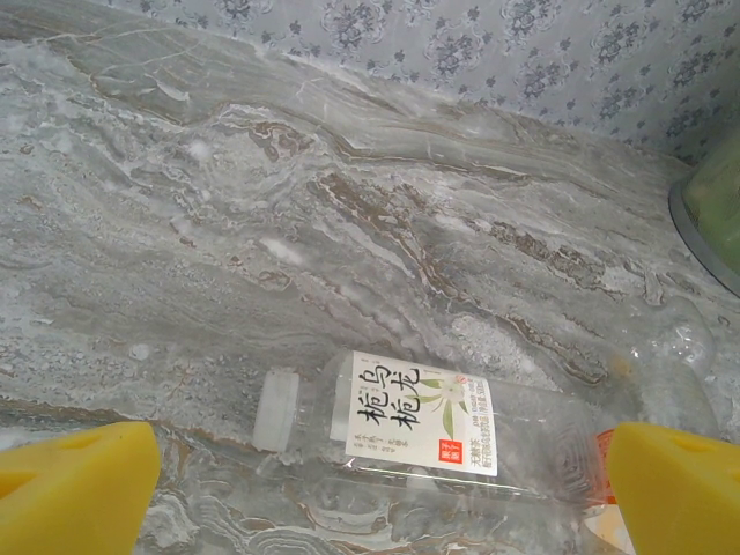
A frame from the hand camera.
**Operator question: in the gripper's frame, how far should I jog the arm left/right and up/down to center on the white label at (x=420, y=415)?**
You'd move 2.0 cm right and 9.3 cm down.

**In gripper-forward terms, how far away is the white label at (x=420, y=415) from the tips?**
That'd be 11.2 cm.

